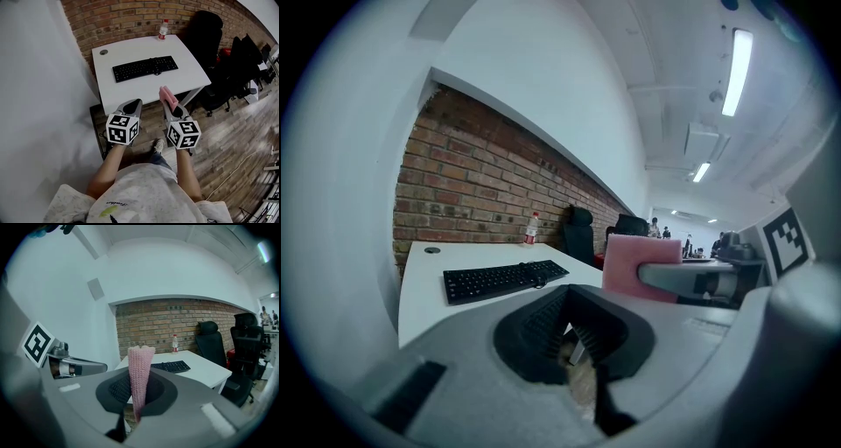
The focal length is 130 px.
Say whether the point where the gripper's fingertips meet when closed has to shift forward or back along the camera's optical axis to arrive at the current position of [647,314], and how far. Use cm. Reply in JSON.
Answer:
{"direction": "back", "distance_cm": 5.6}

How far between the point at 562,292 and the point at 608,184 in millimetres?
1465

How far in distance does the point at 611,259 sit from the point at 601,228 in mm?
1769

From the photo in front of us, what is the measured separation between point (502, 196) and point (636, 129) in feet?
8.585

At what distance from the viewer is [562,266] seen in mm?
663

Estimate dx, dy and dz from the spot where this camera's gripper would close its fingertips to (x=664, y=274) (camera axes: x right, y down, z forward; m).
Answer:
(0.097, 0.002, 0.005)

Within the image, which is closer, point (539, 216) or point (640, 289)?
point (640, 289)

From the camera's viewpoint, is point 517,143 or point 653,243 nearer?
point 653,243

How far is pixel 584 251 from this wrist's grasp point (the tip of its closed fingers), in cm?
106.4

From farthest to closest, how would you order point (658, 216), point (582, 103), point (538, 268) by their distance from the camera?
point (658, 216) → point (582, 103) → point (538, 268)

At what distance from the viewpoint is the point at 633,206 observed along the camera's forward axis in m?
2.672

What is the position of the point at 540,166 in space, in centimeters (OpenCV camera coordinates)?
(-16.6, -38.4, 83.6)

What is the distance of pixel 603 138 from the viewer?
111.7 centimetres

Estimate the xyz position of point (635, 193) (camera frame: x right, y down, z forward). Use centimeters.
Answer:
(149.8, -64.2, 257.9)

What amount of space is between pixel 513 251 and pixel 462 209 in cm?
33.7

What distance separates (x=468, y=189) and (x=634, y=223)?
1.292 m

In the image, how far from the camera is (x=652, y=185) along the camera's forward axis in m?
4.119

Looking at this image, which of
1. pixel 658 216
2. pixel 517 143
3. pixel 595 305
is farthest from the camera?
pixel 658 216

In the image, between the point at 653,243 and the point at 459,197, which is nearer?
the point at 653,243

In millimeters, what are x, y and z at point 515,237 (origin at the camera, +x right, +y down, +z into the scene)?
(-321, 93, 812)

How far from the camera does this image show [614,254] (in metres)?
0.160

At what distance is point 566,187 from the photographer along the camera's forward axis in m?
1.086

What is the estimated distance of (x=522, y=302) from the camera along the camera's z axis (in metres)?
0.071

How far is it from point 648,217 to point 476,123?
17.591 ft

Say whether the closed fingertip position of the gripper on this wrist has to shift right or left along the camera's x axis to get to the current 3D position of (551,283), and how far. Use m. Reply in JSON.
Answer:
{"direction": "left", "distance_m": 0.061}

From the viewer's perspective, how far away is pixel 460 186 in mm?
507

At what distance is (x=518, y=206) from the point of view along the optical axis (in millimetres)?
785
